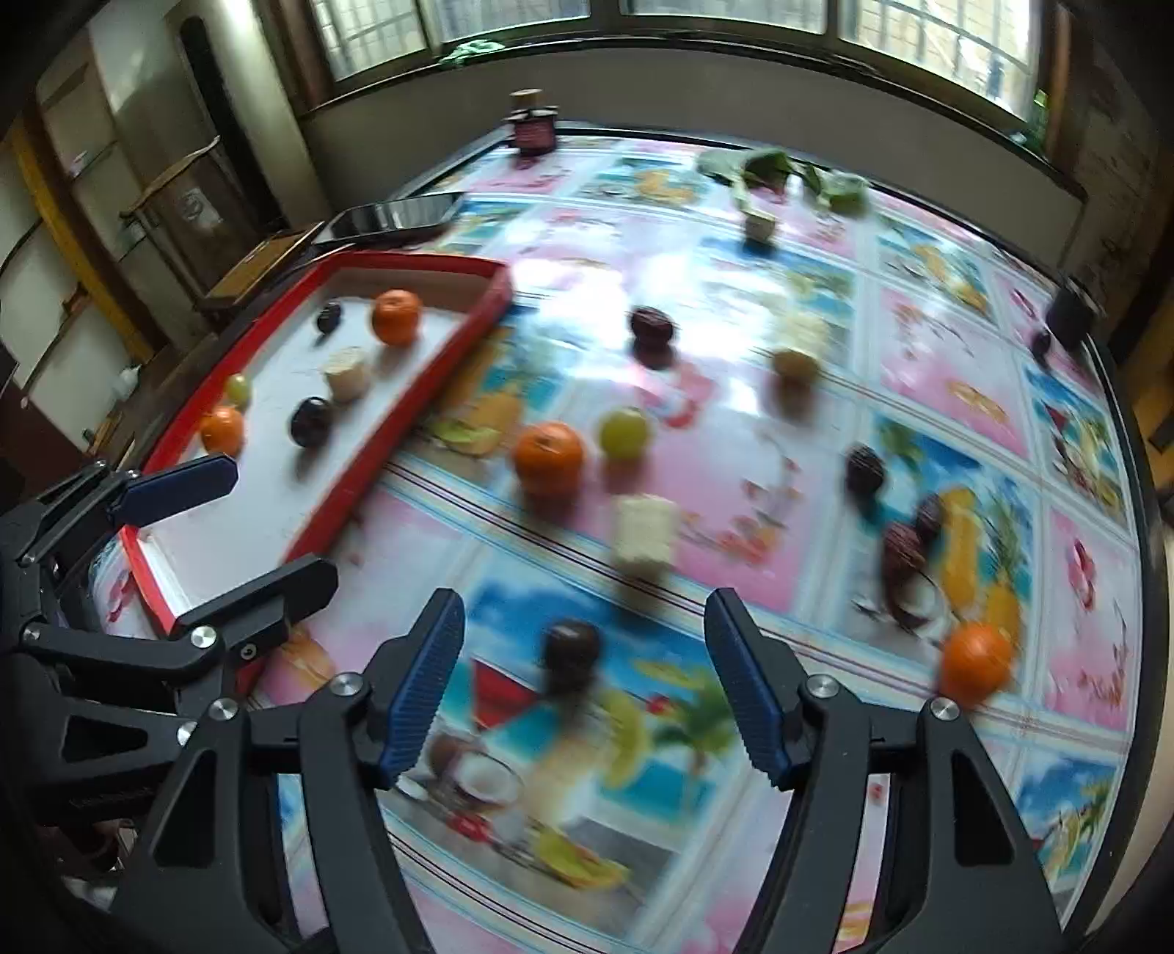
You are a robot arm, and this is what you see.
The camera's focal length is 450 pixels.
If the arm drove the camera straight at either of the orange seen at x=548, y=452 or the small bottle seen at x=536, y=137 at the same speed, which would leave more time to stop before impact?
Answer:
The small bottle.
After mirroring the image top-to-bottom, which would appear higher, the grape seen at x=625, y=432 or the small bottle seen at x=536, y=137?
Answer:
The grape.
